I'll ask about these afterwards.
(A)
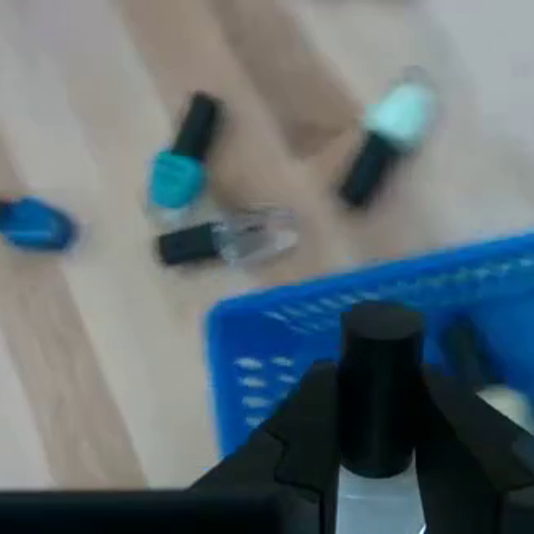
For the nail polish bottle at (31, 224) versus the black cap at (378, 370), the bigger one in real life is the nail polish bottle.
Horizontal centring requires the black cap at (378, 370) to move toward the left.
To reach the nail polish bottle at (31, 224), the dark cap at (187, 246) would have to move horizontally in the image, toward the left.
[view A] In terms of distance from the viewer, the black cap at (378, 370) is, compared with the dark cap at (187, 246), closer.
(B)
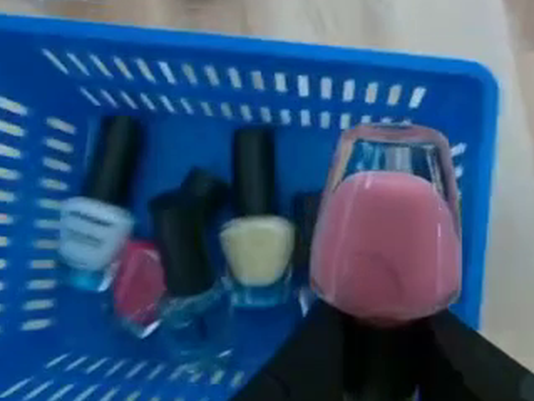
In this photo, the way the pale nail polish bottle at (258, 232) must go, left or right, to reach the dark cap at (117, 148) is left.
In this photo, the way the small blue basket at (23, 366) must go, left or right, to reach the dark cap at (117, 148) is right.
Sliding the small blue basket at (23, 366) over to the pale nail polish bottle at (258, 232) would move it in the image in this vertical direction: up.
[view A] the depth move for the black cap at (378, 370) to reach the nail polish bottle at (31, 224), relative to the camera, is farther
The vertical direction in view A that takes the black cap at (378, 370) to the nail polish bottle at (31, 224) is up.
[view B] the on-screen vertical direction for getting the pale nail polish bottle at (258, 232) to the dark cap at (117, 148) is up
